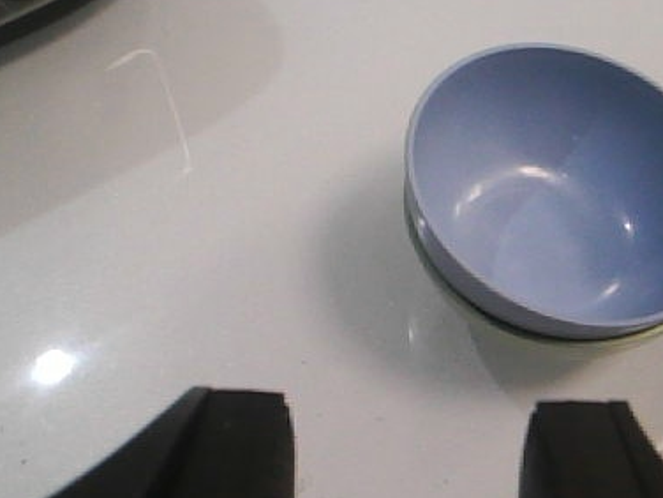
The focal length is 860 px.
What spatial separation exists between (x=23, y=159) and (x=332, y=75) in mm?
160

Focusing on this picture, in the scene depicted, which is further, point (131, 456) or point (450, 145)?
point (450, 145)

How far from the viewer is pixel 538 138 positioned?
38.7 centimetres

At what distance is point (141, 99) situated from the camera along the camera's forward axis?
1.522ft

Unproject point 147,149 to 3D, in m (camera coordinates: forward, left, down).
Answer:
(0.447, 0.092, -0.050)

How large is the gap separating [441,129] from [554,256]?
0.08 meters

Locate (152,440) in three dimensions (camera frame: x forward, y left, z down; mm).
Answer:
(100, 20, 22)

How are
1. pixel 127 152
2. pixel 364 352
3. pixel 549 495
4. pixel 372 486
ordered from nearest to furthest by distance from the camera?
pixel 549 495, pixel 372 486, pixel 364 352, pixel 127 152

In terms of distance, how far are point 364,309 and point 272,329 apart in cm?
4.2

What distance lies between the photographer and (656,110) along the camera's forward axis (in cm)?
36.1

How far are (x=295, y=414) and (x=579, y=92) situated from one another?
0.611ft

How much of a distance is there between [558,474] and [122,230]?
0.35 m

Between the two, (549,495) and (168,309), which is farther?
(168,309)

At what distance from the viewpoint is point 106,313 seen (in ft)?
1.32

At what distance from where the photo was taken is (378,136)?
1.439 ft

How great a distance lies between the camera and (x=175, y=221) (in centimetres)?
42.3

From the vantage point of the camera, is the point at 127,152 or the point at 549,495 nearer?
the point at 549,495

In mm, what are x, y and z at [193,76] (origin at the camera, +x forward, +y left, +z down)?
(469, 73, -91)

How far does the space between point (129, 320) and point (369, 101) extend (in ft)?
0.53

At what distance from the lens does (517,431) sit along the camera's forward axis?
1.165ft

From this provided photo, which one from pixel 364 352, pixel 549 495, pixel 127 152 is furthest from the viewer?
pixel 127 152

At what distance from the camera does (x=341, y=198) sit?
1.383 feet

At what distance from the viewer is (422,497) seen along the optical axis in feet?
1.13
